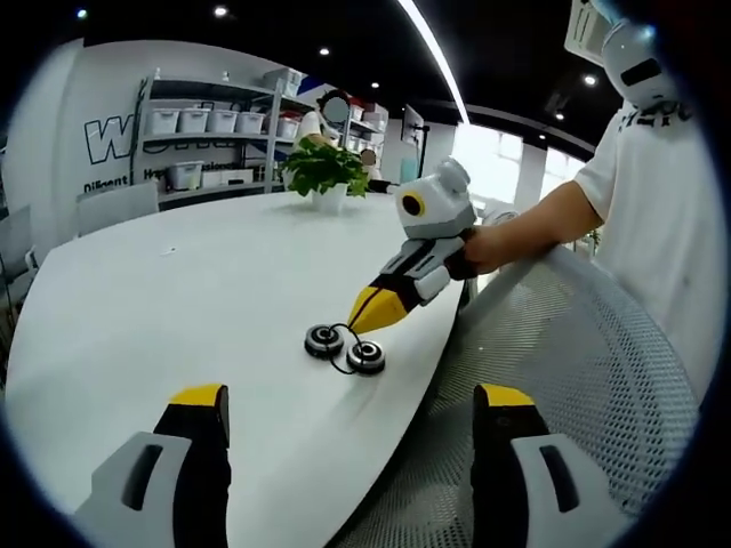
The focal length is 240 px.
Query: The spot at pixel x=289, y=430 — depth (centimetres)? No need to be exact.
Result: About 17 cm
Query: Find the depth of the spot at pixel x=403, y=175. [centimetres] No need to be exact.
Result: About 212 cm
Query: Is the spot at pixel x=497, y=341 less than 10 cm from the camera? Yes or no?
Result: No
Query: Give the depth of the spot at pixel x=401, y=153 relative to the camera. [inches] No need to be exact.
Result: About 212 in
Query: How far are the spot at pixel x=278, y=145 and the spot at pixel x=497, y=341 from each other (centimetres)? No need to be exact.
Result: About 342 cm
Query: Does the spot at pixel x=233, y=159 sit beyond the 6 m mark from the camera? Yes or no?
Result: No
